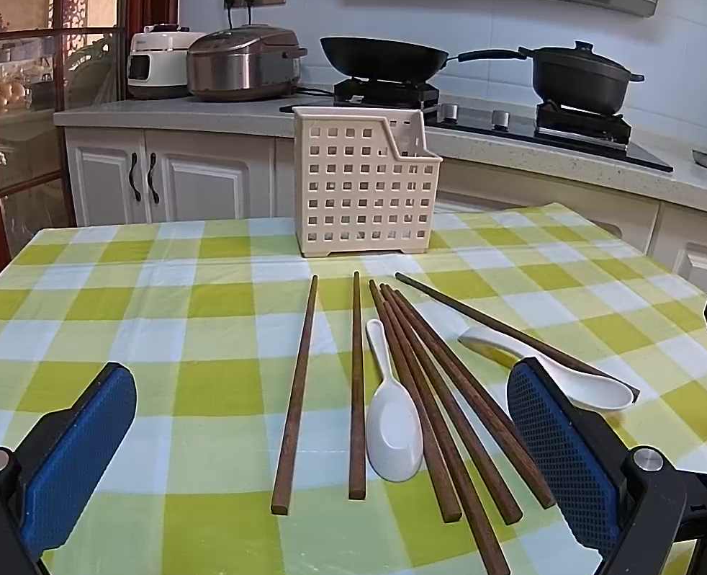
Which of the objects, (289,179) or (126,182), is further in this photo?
(126,182)

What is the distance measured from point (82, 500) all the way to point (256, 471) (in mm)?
157

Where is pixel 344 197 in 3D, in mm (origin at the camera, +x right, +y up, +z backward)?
(-9, 90, -435)

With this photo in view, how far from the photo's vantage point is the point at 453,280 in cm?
43.4

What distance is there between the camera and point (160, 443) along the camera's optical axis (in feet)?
0.74

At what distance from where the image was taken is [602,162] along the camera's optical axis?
2.044 feet

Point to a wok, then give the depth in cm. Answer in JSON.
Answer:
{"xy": [385, 59], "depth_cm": 85.9}

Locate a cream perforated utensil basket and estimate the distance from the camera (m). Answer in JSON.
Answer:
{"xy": [363, 192], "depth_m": 0.437}

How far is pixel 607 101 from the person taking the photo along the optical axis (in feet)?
2.48

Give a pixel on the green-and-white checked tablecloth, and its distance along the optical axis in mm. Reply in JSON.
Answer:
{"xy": [191, 344], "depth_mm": 314}

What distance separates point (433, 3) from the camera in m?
1.09

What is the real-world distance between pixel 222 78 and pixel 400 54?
485 mm

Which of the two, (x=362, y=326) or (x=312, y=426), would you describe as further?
(x=362, y=326)

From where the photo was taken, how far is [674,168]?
69.1 cm

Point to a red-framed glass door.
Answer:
(32, 55)

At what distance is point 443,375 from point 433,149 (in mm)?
504

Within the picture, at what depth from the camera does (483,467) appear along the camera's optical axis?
0.23m

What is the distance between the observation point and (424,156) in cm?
43.1

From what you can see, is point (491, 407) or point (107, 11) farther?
point (107, 11)

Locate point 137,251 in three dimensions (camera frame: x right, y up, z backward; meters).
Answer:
(-0.237, 0.037, -0.447)

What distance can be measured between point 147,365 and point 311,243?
220 mm

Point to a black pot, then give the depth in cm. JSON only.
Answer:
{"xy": [579, 77], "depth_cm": 74.2}
